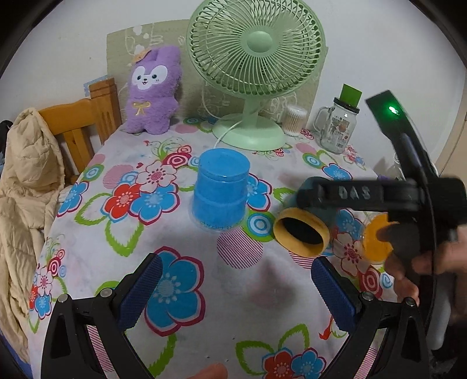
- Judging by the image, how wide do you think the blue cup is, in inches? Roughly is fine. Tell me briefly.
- Just about 2 inches.
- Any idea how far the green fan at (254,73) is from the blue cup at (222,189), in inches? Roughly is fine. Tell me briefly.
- About 8 inches.
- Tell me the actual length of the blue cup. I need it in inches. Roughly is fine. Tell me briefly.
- 4 inches end to end.
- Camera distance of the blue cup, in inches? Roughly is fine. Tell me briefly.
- 7 inches, roughly.
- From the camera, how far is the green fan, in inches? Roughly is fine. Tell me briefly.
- About 9 inches.
